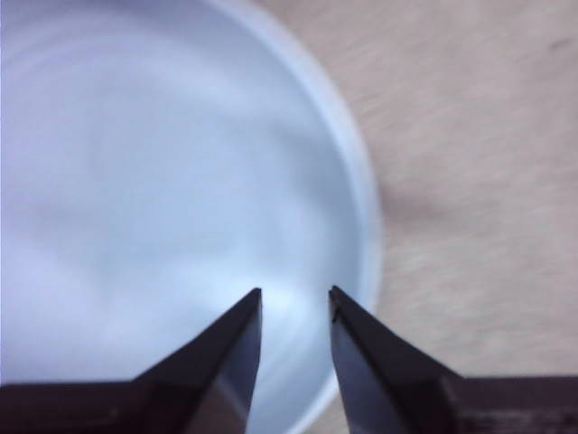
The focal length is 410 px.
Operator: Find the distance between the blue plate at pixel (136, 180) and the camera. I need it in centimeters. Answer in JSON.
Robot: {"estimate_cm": 16.6}
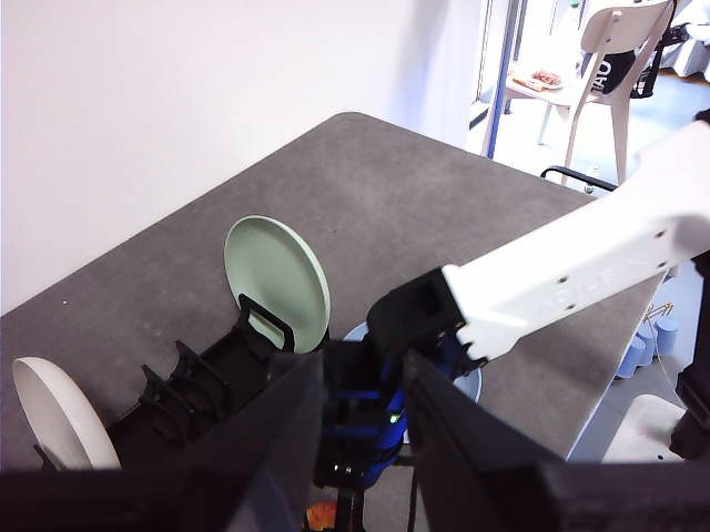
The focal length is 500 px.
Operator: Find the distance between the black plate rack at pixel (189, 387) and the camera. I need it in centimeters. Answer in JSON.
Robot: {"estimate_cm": 65.8}
